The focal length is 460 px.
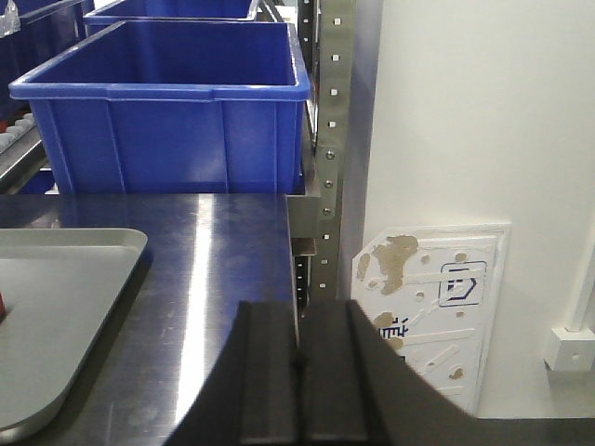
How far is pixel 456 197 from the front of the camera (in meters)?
0.843

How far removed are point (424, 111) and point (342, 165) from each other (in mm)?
175

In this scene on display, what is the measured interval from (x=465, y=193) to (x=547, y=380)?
0.519 metres

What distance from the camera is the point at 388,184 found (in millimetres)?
823

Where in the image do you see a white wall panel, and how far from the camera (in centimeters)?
(446, 121), 78.4 centimeters

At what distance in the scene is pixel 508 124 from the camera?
789mm

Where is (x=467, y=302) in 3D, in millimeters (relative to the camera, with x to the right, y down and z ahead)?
(336, 187, 930)

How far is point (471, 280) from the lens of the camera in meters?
0.914

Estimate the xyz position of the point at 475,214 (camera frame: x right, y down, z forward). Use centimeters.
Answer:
(32.7, 1.0, 86.0)

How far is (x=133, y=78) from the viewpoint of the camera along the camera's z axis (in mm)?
920

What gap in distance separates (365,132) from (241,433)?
76.6 centimetres

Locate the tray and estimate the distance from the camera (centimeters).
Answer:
(65, 280), 39.9 centimeters

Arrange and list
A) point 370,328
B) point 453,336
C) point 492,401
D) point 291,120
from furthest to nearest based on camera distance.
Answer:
point 492,401 > point 453,336 > point 291,120 > point 370,328

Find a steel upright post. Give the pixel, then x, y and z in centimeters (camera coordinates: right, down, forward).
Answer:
(330, 111), at (4.8, -14.6, 69.6)

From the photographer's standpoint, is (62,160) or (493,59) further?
(493,59)

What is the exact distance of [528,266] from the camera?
91.4 centimetres

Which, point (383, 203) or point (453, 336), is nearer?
point (383, 203)

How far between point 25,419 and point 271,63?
0.797 meters

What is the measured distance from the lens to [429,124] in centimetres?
78.5

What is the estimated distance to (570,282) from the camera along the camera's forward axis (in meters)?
0.934
